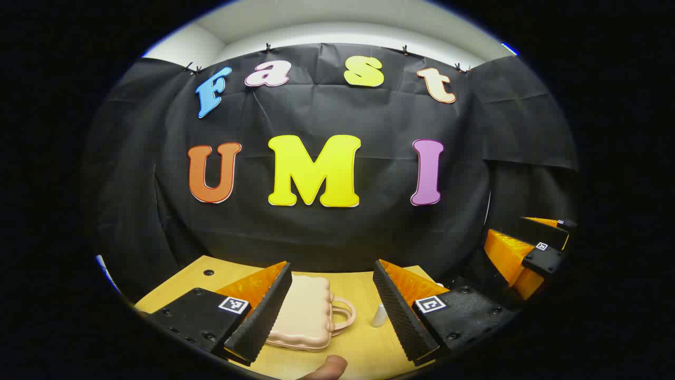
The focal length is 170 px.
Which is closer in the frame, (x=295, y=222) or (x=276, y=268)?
(x=276, y=268)

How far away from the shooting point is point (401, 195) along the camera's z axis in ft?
1.969

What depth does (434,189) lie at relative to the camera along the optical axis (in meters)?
0.596

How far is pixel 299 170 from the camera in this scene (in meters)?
0.578

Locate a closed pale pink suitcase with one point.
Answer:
(304, 313)

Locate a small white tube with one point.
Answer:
(378, 315)

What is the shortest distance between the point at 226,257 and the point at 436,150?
3.528 ft

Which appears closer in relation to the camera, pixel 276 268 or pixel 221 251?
pixel 276 268

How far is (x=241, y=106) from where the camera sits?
1.808 ft

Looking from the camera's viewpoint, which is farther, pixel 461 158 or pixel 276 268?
pixel 461 158

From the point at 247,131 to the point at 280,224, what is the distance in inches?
17.27

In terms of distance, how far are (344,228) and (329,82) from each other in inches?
26.75

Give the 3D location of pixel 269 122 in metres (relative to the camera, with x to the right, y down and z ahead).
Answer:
(-0.261, -0.306, 0.564)

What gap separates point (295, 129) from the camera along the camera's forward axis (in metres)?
0.570

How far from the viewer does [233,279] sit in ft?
1.599

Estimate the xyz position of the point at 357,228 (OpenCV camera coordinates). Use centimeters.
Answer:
(7.7, 15.7, 60.8)

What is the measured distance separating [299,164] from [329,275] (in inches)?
20.31

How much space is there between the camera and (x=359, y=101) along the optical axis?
0.575 meters

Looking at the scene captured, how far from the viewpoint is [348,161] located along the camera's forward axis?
0.582 m
